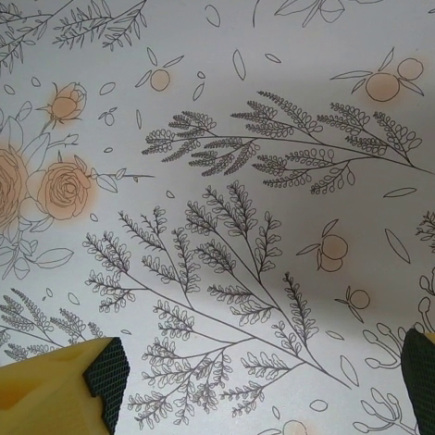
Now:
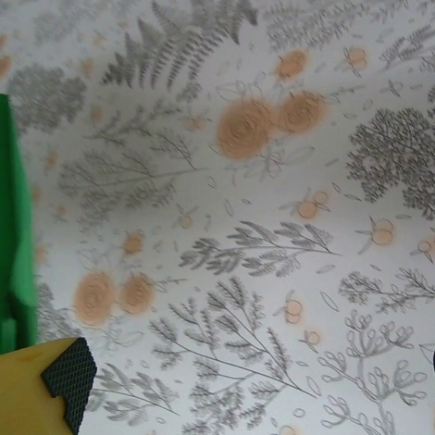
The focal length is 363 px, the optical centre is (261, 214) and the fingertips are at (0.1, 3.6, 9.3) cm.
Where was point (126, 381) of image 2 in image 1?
[41, 320]
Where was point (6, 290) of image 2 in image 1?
out of view
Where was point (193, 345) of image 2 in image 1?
[156, 282]
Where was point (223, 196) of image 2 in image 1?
[233, 43]
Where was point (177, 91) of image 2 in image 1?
out of view
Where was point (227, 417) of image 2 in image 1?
[201, 395]
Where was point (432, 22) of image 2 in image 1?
out of view
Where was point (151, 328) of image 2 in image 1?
[87, 246]
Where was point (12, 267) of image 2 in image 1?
out of view
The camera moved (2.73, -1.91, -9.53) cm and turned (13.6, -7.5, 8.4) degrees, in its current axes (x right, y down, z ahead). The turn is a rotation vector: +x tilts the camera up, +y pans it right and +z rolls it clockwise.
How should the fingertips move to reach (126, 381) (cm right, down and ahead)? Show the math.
Same point in image 1: (41, 320)
Lens distortion: small
Corrected for the turn = (41, 320) rotated by (-13.6, 7.5, -8.4) degrees = (106, 441)
Shift in y = 441 - 381 = 60 px
Pixels from centre = 441 - 214 = 227 px
Depth = (focal length · move down - pixels from centre · move ahead) / shift = (363 · (-1.91) - 227 · (-9.53)) / 60 = (-693.33 - (-2163.31)) / 60 = 1469.98 / 60 = 24.5 cm
Right of the camera ≈ -9.3 cm
Down from the camera ≈ 11.4 cm
Offset = (right, down, depth) - fingertips = (-9.3, 11.4, 24.5) - (0.1, 3.6, 9.3) = (-9.4, 7.8, 15.2) cm
Between the fingers? no
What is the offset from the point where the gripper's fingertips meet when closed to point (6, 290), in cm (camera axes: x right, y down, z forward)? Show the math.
Same point in image 1: out of view, so can't triangulate
Depth ≈ 17.1 cm
Right of the camera ≈ -12.2 cm
Down from the camera ≈ 3.6 cm
Offset = (right, down, depth) - fingertips = (-12.2, 3.6, 17.1) - (0.1, 3.6, 9.3) = (-12.3, 0.0, 7.8) cm
Between the fingers? no
